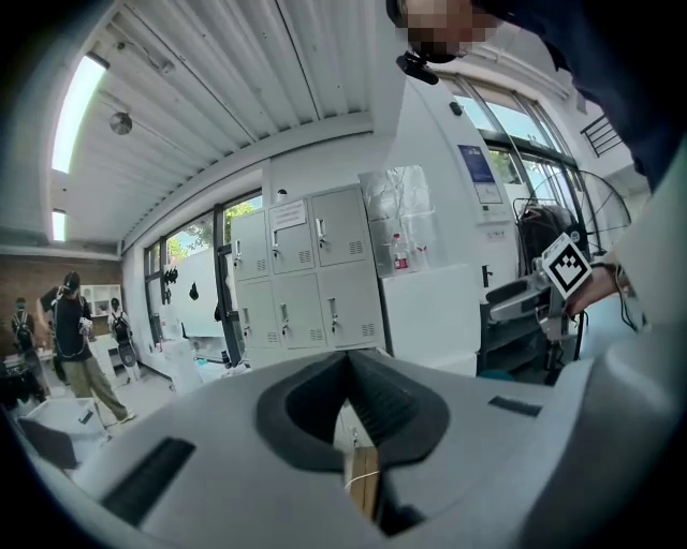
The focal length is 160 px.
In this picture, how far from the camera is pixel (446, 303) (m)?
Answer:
0.73 meters.
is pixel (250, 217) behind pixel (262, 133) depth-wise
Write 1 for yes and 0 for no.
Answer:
0
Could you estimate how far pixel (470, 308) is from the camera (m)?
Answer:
0.71 meters.
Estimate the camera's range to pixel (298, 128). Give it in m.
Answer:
1.27 meters.
